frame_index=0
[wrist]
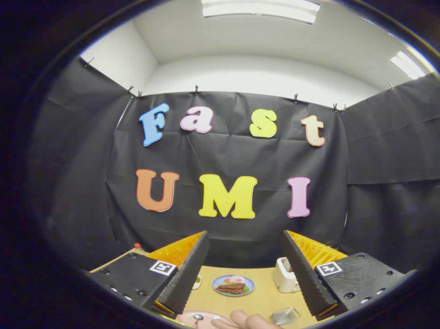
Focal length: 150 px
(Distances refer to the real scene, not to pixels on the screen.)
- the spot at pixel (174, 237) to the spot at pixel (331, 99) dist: 72.9 in
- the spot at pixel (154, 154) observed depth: 36.4 in
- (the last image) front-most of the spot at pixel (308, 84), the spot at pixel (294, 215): the spot at pixel (294, 215)
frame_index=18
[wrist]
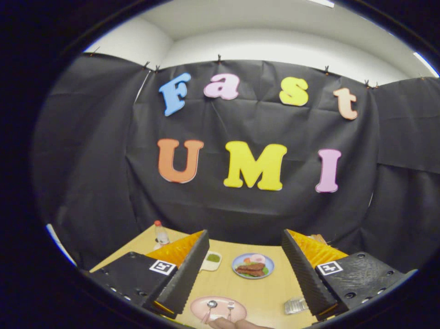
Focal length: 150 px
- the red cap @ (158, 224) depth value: 23.1 in
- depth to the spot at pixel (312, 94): 27.2 in
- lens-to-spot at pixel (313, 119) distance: 27.8 in
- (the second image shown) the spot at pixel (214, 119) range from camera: 32.7 in
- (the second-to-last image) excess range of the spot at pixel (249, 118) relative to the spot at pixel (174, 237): 5.9 in
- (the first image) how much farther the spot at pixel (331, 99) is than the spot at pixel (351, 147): 8.4 in
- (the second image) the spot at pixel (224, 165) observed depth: 33.0 in
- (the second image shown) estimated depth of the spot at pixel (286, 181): 30.3 in
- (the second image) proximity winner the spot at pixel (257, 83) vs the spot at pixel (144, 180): the spot at pixel (257, 83)
